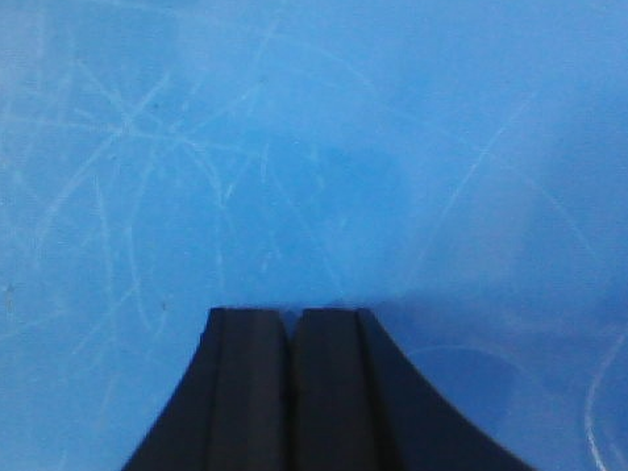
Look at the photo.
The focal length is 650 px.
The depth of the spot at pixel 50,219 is 4 inches.
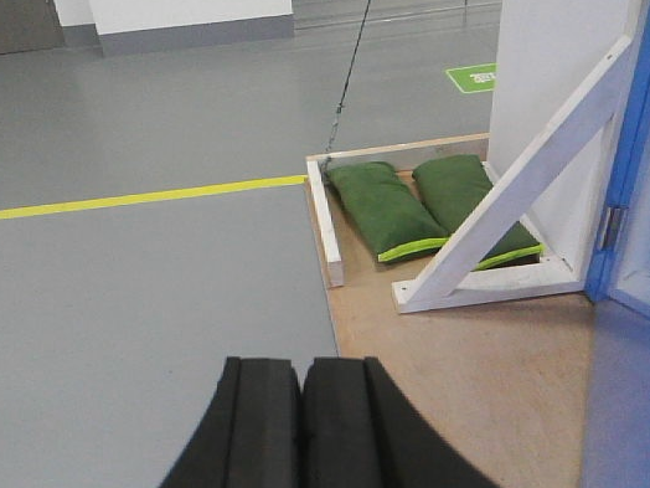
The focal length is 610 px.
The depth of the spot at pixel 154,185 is 78 inches.
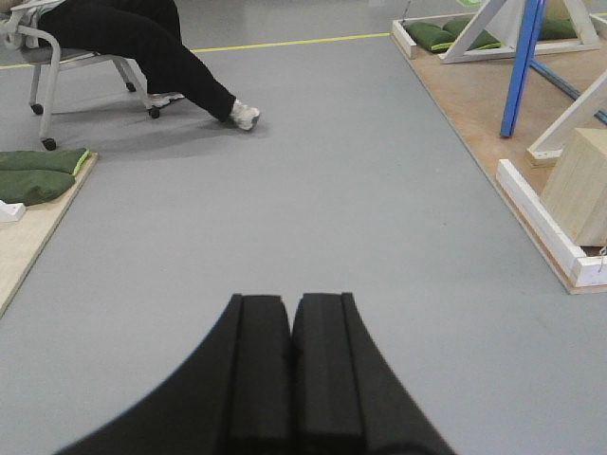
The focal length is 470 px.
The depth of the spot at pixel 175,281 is 55 inches.
